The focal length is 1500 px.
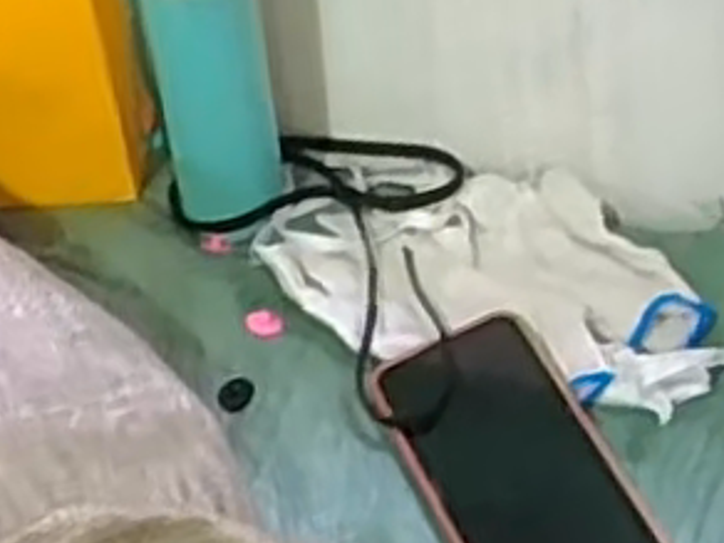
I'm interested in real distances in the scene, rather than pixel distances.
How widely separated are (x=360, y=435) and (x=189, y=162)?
181 millimetres

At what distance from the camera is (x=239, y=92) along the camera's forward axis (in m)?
0.753

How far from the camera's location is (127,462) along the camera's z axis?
578 millimetres

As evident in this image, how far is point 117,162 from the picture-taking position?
80.3cm

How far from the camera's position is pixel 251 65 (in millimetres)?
748

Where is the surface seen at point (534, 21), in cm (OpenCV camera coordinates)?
(8.3, -11.9, 73.1)

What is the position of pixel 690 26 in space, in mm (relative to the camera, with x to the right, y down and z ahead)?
(150, -111, 695)

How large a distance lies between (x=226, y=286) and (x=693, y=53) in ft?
0.809

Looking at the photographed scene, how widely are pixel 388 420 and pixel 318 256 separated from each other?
0.113m

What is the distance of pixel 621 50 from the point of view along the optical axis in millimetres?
717

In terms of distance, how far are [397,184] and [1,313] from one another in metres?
0.266

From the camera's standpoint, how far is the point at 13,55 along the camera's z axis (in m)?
0.760

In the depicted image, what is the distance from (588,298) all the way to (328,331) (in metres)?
0.123

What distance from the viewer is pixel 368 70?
800 millimetres

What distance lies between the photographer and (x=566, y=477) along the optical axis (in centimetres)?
64.2

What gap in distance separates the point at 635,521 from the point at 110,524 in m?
0.237

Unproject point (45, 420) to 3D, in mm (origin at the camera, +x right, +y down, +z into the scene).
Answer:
(-124, 59, 588)

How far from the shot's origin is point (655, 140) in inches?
29.02
